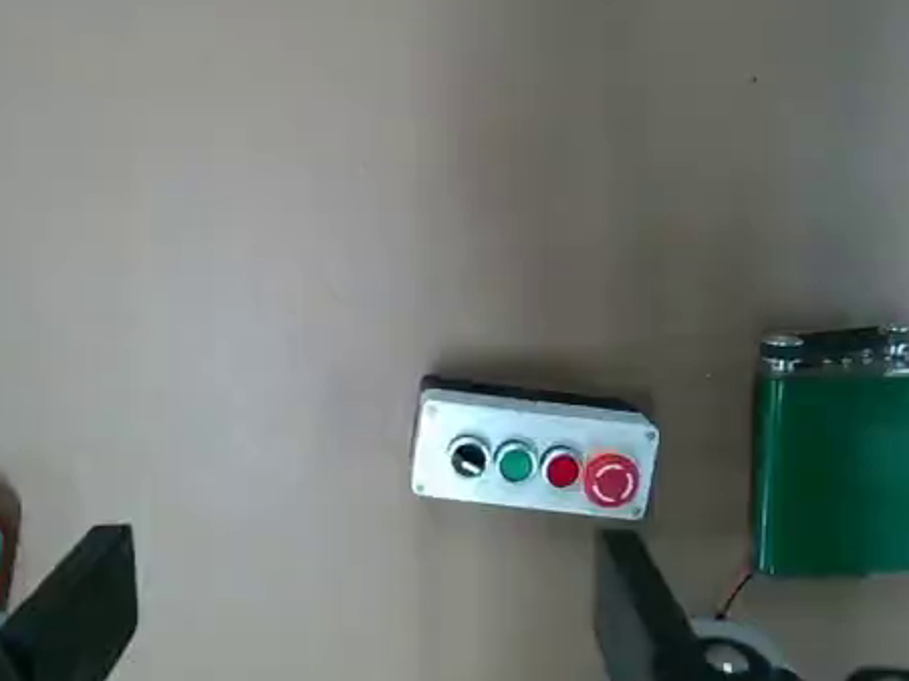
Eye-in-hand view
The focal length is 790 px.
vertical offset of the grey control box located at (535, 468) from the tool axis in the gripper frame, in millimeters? It's 125 mm down in the gripper's frame.
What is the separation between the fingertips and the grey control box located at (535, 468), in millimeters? Estimated at 408 mm.
